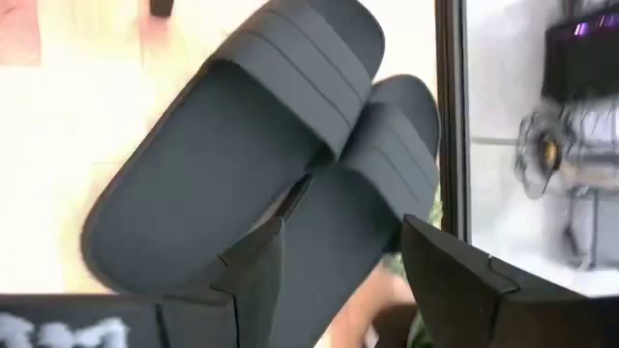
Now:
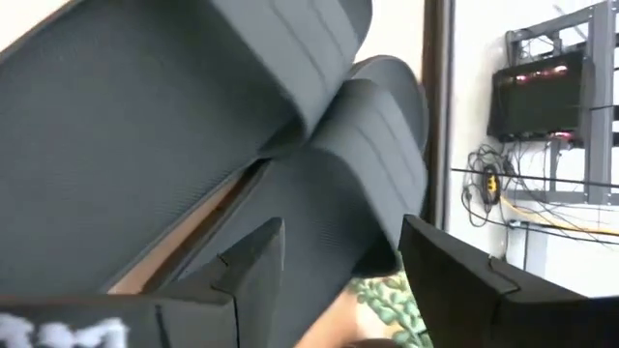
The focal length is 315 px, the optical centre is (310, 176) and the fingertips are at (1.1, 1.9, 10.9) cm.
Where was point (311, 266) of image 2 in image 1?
[349, 247]
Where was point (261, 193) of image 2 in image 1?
[308, 200]
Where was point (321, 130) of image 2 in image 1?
[347, 152]
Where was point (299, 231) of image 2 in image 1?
[335, 226]
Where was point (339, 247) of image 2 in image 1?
[369, 236]
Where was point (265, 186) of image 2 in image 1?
[310, 194]
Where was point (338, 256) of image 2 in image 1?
[368, 241]
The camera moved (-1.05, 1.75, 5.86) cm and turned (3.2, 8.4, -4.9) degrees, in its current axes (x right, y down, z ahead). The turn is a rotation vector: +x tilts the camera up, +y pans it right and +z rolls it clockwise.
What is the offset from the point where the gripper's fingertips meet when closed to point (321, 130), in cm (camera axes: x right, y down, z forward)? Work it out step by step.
Match in image 1: (347, 152)
Lens distortion: small
Without the rotation = (347, 152) rotated by (-3.2, -8.4, 4.9) degrees = (302, 171)
Disparity in y = 171 - 130 = 41 px
Pixels from centre = 171 - 176 = -5 px
Depth = (focal length · move down - pixels from centre · move ahead) / disparity = (315 · 1.75 - (-5) · 5.86) / 41 = (551.25 - (-29.3)) / 41 = 580.55 / 41 = 14.2 cm
Right of the camera = (x - centre x) · depth / focal length = (321 - 310) · 14.2 / 315 = 0.5 cm
Down from the camera = (y - centre y) · depth / focal length = (130 - 176) · 14.2 / 315 = -2.1 cm
From the fingertips = (right, down, depth) - fingertips = (0.5, -2.1, 14.2) - (1.1, 1.9, 10.9) = (-0.6, -4.0, 3.3) cm
Between the fingers? no
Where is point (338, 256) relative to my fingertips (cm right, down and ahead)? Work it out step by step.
Match in image 1: (368, 241)
Lens distortion: small, but the shift is too small to rely on once the turn is undone
Depth by eye ≈ 18.2 cm
Right of the camera = (x - centre x) · depth / focal length = (338 - 310) · 18.2 / 315 = 1.6 cm
Down from the camera = (y - centre y) · depth / focal length = (256 - 176) · 18.2 / 315 = 4.6 cm
From the fingertips = (right, down, depth) - fingertips = (1.6, 4.6, 18.2) - (1.1, 1.9, 10.9) = (0.5, 2.7, 7.3) cm
Between the fingers? no
